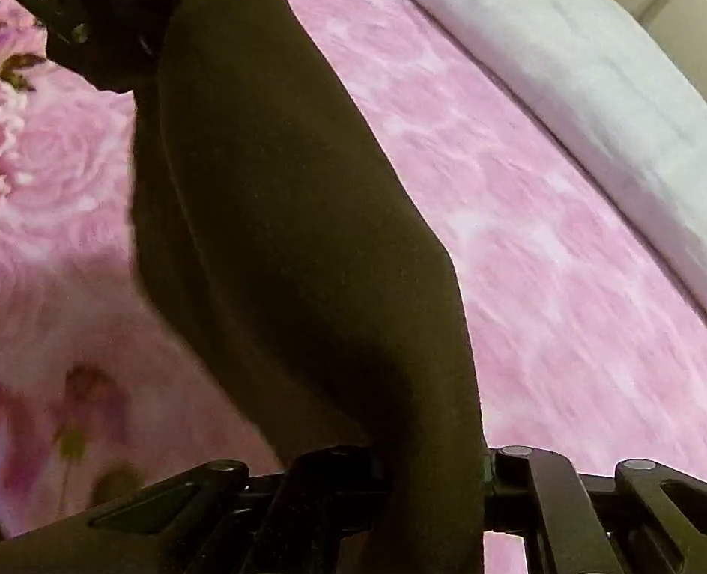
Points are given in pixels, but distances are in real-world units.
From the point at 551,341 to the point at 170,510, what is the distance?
0.57m

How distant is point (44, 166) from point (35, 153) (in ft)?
0.07

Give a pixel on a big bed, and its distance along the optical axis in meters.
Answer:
(581, 298), 0.652 meters

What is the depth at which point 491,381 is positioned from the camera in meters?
0.52

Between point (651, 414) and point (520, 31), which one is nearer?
point (651, 414)

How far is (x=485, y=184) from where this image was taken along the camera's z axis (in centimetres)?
71.8

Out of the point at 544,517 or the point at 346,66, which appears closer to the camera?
the point at 544,517

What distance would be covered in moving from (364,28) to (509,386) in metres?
0.65

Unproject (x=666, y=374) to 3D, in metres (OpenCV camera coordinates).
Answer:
(0.400, 0.114, 0.631)

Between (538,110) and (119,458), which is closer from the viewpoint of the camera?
(119,458)

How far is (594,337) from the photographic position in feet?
2.03

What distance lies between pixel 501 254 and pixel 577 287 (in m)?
0.12

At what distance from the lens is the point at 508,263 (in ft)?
2.09

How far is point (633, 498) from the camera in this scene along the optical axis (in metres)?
0.07

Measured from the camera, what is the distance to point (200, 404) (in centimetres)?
39.6

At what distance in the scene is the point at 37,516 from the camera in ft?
0.99

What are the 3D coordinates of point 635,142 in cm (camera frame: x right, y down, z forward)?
(45.6, -24.2, 81.1)

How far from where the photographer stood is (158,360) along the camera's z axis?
0.40 m
